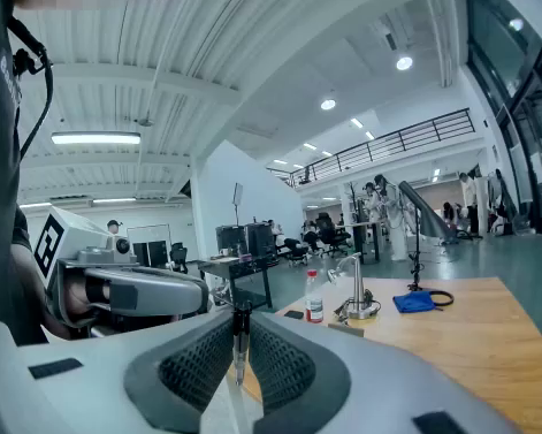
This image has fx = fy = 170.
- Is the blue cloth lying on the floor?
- No, the blue cloth is on the wooden table.
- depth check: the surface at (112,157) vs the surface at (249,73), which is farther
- the surface at (112,157)
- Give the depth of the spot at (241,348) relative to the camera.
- 0.09 metres
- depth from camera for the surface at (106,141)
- 1.66 metres
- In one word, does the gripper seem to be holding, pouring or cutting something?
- holding
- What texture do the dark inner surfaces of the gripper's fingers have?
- a bumpy grid texture
